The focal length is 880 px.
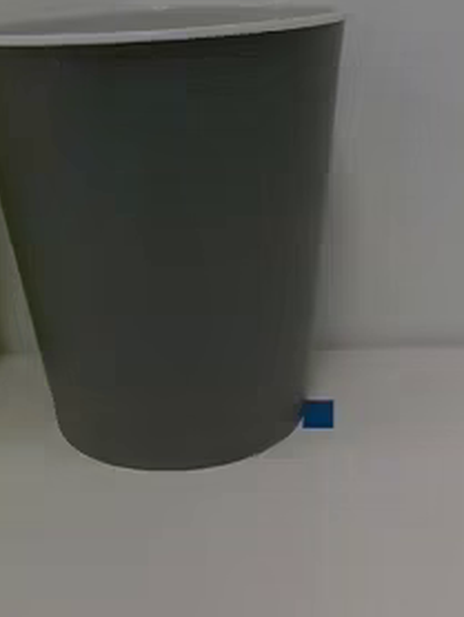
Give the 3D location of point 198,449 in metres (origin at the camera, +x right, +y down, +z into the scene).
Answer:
(-0.019, 0.080, 0.487)

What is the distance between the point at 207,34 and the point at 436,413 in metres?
0.274

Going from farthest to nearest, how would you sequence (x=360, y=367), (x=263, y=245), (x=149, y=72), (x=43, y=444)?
(x=360, y=367) > (x=43, y=444) > (x=263, y=245) > (x=149, y=72)

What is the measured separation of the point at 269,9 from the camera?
1.846 ft

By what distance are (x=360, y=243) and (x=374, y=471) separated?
0.653 ft

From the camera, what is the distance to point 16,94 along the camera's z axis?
414mm

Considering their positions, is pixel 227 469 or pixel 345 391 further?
pixel 345 391

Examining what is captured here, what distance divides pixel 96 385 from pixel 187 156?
0.139 meters

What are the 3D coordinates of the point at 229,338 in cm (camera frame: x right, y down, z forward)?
(-0.1, 1.7, 46.3)

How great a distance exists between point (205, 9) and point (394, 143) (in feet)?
0.478

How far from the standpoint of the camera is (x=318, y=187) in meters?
0.477

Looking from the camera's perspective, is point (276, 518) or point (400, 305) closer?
point (276, 518)

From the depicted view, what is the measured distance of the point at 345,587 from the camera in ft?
1.257

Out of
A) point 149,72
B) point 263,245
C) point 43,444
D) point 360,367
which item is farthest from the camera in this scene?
point 360,367

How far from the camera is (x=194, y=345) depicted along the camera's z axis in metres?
0.459

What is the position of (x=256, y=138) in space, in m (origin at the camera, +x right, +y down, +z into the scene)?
(0.011, -0.076, 0.423)

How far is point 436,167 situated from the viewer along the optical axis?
0.605 metres

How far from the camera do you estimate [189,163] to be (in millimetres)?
415

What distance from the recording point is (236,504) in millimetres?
454

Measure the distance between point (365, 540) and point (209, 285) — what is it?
0.487 ft

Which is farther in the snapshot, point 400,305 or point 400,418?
point 400,305

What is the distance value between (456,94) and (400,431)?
22.1 cm

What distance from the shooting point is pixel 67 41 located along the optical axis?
39.0cm
